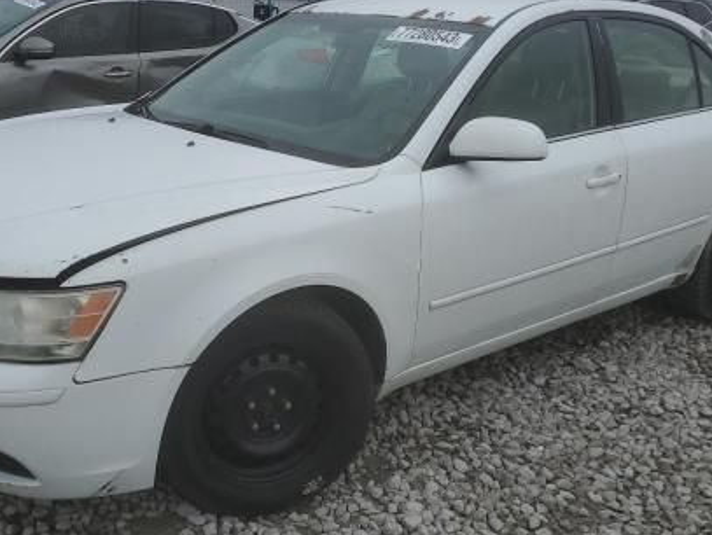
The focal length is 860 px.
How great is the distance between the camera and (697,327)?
4.53 m

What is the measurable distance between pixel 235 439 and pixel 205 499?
196 mm

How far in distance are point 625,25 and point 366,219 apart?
189cm

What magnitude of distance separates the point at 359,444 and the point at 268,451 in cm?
34

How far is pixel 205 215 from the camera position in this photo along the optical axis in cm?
233

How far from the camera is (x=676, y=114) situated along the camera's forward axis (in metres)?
3.93

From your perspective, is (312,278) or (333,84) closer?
(312,278)

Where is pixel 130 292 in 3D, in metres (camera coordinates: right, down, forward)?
(-0.57, 0.06, 2.15)

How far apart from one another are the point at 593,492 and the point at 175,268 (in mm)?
1685

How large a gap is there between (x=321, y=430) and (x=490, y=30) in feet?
5.18

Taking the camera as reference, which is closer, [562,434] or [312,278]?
[312,278]

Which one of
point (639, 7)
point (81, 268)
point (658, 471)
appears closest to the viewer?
point (81, 268)

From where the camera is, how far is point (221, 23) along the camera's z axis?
22.8 ft

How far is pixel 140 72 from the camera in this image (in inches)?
249

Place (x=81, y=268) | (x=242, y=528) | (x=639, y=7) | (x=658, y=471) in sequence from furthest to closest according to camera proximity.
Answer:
(x=639, y=7) > (x=658, y=471) > (x=242, y=528) > (x=81, y=268)

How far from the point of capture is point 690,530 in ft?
9.32

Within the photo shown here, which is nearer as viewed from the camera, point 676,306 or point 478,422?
point 478,422

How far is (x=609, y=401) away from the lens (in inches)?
145

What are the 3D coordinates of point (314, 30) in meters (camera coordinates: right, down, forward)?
(-0.18, -0.99, 3.58)

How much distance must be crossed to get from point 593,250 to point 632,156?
1.40 ft

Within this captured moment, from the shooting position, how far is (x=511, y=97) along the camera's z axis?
10.5ft

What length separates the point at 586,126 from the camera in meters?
3.50

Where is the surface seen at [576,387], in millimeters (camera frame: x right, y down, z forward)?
(939, 513, 3775)
